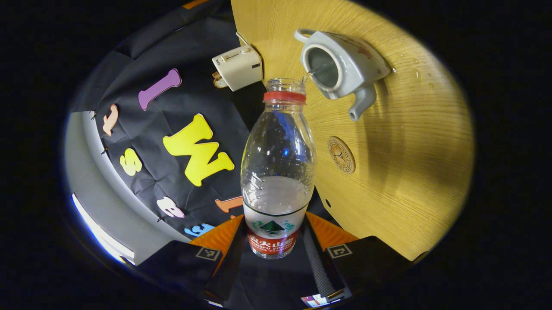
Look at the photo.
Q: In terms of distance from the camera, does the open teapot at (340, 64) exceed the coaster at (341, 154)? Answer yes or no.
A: No
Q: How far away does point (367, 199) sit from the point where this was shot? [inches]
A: 10.5 inches
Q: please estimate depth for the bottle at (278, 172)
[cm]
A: 9.2 centimetres
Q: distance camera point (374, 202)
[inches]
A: 9.4 inches
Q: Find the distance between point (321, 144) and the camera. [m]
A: 0.398 metres
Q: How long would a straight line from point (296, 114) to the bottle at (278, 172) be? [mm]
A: 48 millimetres
